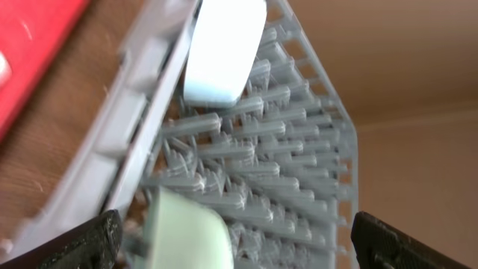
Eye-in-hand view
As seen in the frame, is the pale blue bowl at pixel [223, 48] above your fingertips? yes
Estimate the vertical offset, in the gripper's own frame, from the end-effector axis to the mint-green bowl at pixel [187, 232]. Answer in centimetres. down 3.3 cm
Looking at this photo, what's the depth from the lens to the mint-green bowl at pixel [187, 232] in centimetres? approx. 13.3 cm
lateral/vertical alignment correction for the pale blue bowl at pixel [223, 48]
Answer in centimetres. left 1.0 cm, then up 5.4 cm
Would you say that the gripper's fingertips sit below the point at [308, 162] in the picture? yes
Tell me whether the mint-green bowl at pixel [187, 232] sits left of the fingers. yes
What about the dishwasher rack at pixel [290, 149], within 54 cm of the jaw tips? yes
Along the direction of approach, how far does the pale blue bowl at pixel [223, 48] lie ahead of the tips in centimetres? approx. 11.7 cm
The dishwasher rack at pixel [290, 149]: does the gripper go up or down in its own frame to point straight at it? down
